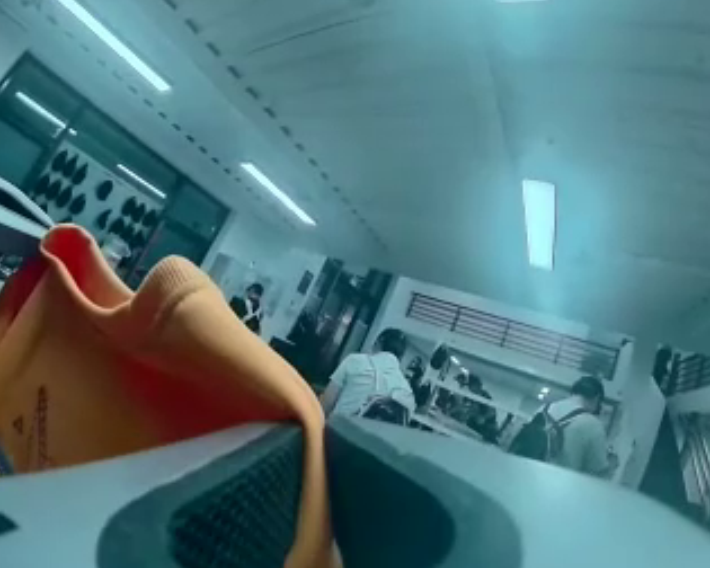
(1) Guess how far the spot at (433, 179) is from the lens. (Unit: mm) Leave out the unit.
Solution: 2665
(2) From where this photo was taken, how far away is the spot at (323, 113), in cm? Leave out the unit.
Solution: 238.8
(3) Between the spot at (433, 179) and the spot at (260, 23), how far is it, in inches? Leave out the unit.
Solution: 67.9
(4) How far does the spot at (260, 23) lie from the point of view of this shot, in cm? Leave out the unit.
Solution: 167.7
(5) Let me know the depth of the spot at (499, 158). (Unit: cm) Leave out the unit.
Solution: 188.2
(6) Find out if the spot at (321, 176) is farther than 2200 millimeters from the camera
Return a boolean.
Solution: true
